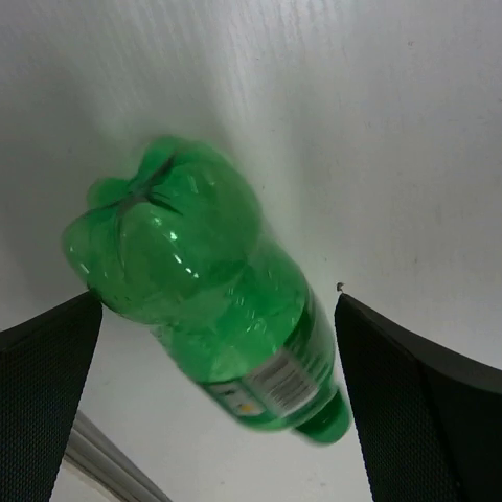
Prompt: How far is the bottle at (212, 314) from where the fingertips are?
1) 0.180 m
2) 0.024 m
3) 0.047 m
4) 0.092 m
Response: 2

